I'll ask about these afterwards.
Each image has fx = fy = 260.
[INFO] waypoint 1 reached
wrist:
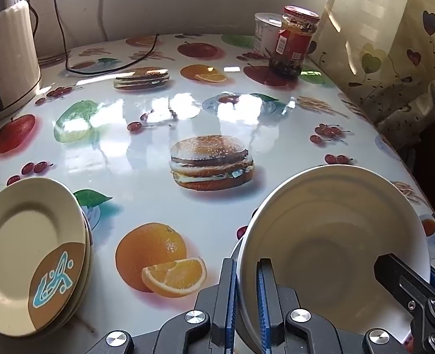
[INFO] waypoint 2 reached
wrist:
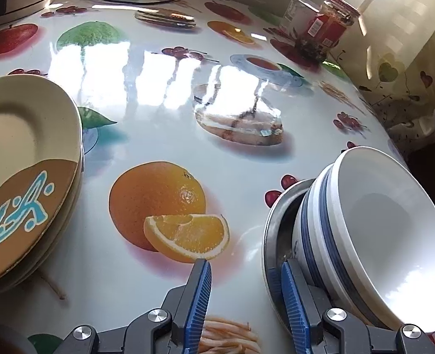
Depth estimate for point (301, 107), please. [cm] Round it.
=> 29 centimetres
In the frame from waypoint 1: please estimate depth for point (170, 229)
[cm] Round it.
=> 23 centimetres
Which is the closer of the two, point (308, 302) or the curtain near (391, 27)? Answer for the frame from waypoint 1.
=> point (308, 302)
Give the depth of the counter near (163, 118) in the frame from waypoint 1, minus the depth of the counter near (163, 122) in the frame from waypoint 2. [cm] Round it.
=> 13 centimetres
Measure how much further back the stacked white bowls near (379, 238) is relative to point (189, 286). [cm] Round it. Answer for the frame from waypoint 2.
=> 4 centimetres
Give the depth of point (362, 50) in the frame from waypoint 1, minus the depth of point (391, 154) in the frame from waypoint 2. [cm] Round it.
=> 15 centimetres
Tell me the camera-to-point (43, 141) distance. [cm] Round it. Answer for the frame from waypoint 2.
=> 12 centimetres
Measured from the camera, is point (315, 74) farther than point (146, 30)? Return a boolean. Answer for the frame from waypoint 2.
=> true
